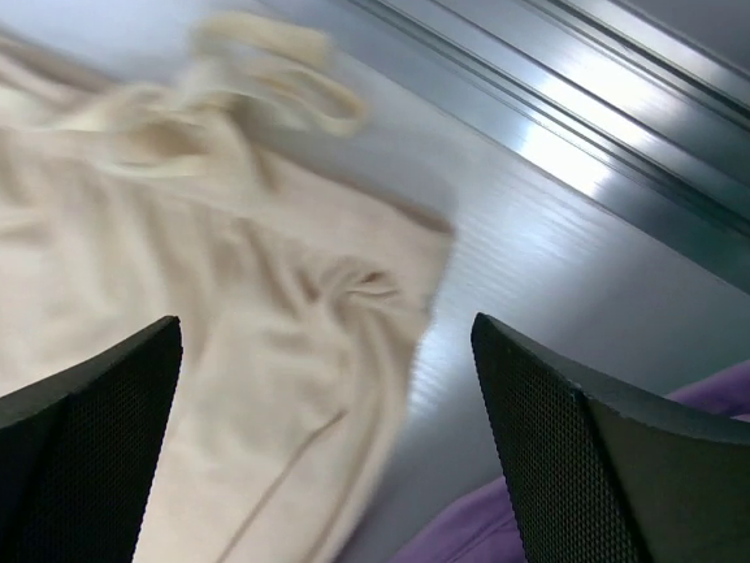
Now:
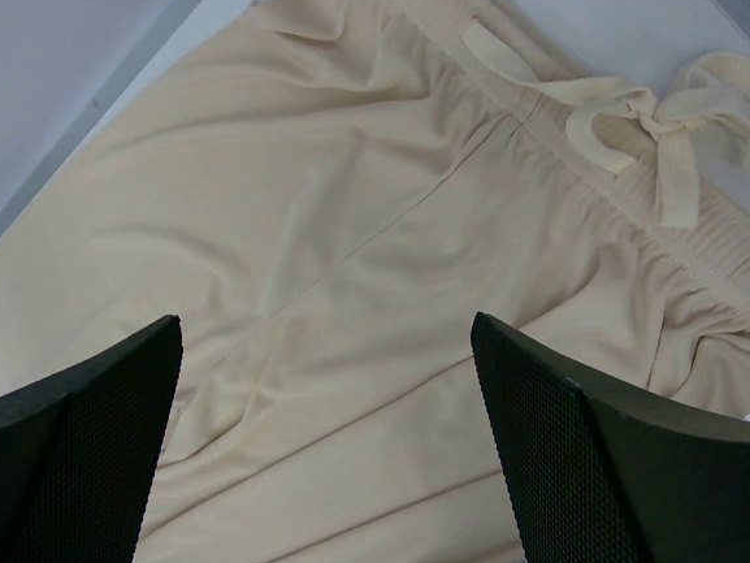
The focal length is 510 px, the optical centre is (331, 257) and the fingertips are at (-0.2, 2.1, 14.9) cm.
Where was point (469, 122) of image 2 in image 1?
[47, 183]
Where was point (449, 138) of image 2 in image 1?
[38, 206]
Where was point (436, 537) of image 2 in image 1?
out of view
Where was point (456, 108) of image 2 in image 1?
[23, 173]
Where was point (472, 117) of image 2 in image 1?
[46, 176]
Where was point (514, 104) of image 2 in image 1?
[71, 148]
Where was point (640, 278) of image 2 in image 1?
[264, 263]
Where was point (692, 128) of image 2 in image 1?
[227, 105]
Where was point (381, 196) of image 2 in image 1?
[23, 289]
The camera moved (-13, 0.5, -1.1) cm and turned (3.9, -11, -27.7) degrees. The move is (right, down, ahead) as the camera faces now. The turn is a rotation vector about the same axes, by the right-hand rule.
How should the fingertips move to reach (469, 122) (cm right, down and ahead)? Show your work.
Match in image 1: (47, 183)
Lens distortion: small
Corrected for the turn = (47, 183) rotated by (-3.9, 11, 27.7) degrees = (215, 130)
Shift in x = 215 - 469 = -254 px
Pixels from centre = 215 - 331 = -116 px
Depth = (focal length * move right - pixels from centre * move ahead) / shift = (510 * (-13) - (-116) * (-1.1)) / (-254) = (-6630 - 127.6) / (-254) = -6757.6 / (-254) = 26.6 cm
Right of the camera = (x - centre x) * depth / focal length = (469 - 331) * 26.6 / 510 = 7.2 cm
Down from the camera = (y - centre y) * depth / focal length = (122 - 257) * 26.6 / 510 = -7.0 cm
From the fingertips = (right, down, depth) - fingertips = (7.2, -7.0, 26.6) - (-0.2, 2.1, 14.9) = (7.4, -9.1, 11.7) cm
Between the fingers? no
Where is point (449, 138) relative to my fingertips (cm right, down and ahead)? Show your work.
Match in image 1: (38, 206)
Lens distortion: small
Corrected for the turn = (38, 206) rotated by (-3.9, 11, 27.7) degrees = (199, 146)
Shift in x = 199 - 449 = -250 px
Pixels from centre = 199 - 331 = -132 px
Depth = (focal length * move right - pixels from centre * move ahead) / shift = (510 * (-13) - (-132) * (-1.1)) / (-250) = (-6630 - 145.2) / (-250) = -6775.2 / (-250) = 27.1 cm
Right of the camera = (x - centre x) * depth / focal length = (449 - 331) * 27.1 / 510 = 6.3 cm
Down from the camera = (y - centre y) * depth / focal length = (138 - 257) * 27.1 / 510 = -6.3 cm
From the fingertips = (right, down, depth) - fingertips = (6.3, -6.3, 27.1) - (-0.2, 2.1, 14.9) = (6.5, -8.4, 12.2) cm
Between the fingers? no
